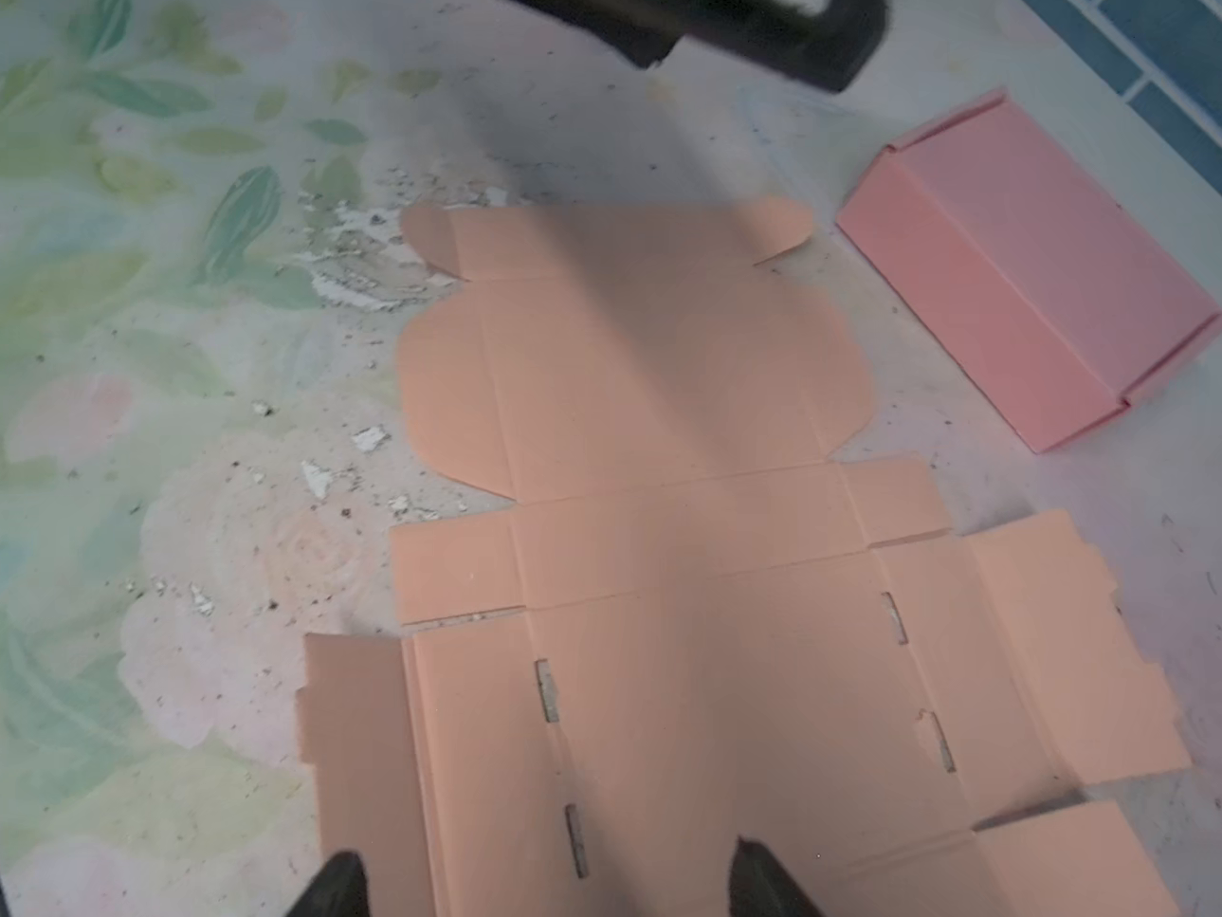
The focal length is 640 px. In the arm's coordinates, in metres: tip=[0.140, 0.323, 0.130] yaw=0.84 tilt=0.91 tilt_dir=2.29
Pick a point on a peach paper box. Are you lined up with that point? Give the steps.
Peach paper box: at (736, 656)
Going straight down, the gripper lands at: (475, 856)
Offset right in the picture: about 0.096 m
Offset up in the picture: about 0.062 m
Picture right, in the arm's axes = (cos(yaw), sin(yaw)) = (cos(0.84), sin(0.84)) = (0.667, 0.745)
Picture up, in the arm's axes = (-sin(yaw), cos(yaw)) = (-0.745, 0.667)
Move = offset right * picture right + offset up * picture up = 0.096 * (0.667, 0.745) + 0.062 * (-0.745, 0.667) = (0.018, 0.113) m
Target = tip + move = (0.140, 0.323) + (0.018, 0.113) = (0.158, 0.436) m
Length of the move = sqrt(0.018^2 + 0.113^2) = 0.114 m
Lined up (within 0.02 m)? 0.114 >= 0.02, so no
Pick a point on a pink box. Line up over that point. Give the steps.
Pink box: at (1032, 277)
Going straight down, the gripper lands at: (475, 856)
Offset right in the picture: about 0.239 m
Offset up in the picture: about 0.218 m
Picture right, in the arm's axes = (cos(yaw), sin(yaw)) = (cos(0.84), sin(0.84)) = (0.667, 0.745)
Picture up, in the arm's axes = (-sin(yaw), cos(yaw)) = (-0.745, 0.667)
Move = offset right * picture right + offset up * picture up = 0.239 * (0.667, 0.745) + 0.218 * (-0.745, 0.667) = (-0.003, 0.323) m
Target = tip + move = (0.140, 0.323) + (-0.003, 0.323) = (0.137, 0.646) m
Length of the move = sqrt((-0.003)^2 + 0.323^2) = 0.323 m
Lined up to begin with (within 0.02 m)? 0.323 >= 0.02, so no
